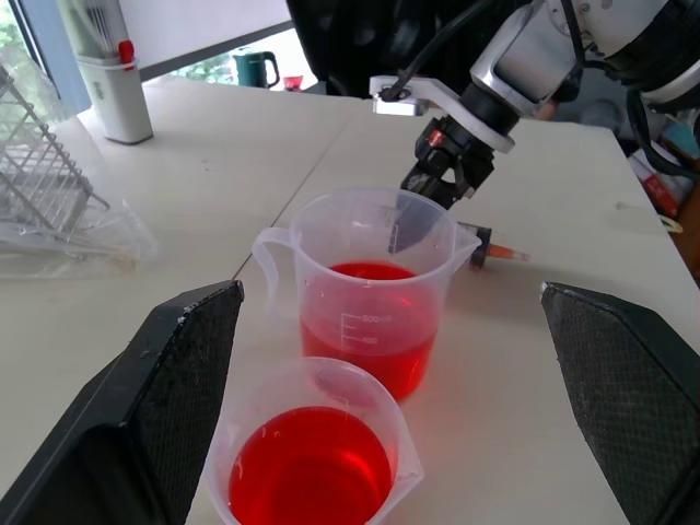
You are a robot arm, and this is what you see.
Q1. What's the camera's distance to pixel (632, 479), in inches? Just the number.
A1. 3

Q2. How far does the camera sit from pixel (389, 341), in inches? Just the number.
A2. 9

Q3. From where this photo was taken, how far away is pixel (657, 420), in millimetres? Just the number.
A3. 63

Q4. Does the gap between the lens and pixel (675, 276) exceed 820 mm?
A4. no

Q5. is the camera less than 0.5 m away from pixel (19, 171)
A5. yes

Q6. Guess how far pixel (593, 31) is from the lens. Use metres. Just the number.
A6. 0.27

